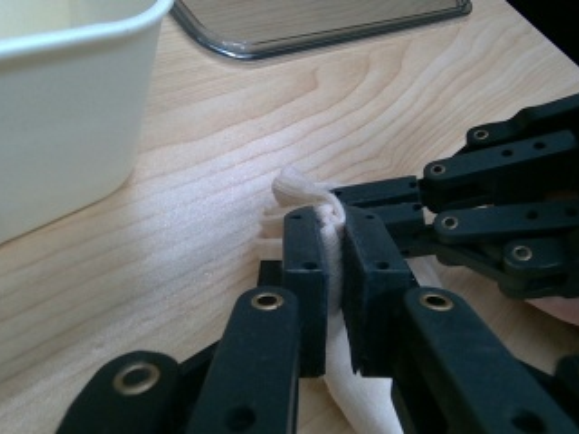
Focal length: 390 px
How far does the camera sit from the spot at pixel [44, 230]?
5.2 inches
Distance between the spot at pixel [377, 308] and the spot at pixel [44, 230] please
4.6 inches
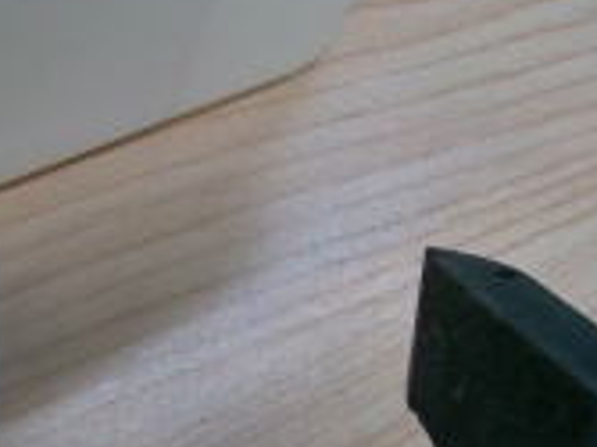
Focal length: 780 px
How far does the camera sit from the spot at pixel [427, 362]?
3.9 inches
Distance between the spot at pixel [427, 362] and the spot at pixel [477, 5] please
5.2 inches
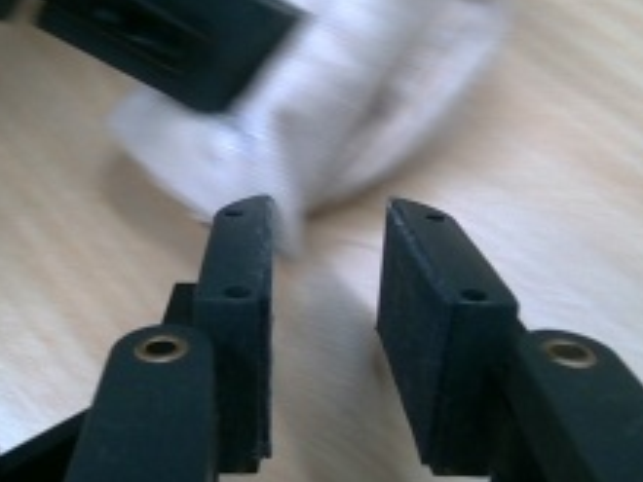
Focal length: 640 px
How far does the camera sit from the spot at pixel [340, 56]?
4.4 inches
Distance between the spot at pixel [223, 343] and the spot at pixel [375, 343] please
1.9 inches
